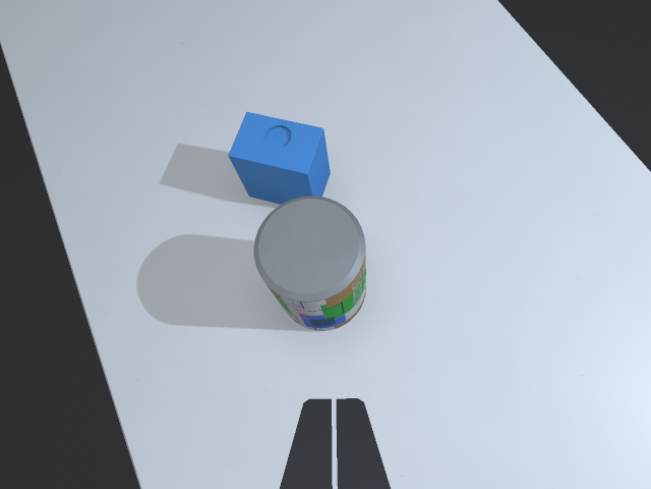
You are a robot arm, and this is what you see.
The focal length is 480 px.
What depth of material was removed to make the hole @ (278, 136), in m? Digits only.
0.003
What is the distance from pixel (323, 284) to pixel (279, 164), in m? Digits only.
0.121
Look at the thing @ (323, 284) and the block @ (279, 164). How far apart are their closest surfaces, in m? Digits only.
0.035
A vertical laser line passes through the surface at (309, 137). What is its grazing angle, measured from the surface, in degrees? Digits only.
90
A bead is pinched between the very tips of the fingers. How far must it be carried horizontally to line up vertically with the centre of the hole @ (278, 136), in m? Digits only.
0.219
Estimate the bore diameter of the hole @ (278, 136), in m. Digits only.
0.022
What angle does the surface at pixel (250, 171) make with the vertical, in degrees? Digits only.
0
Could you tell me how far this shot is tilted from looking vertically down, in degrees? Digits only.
21
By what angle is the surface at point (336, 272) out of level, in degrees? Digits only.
0
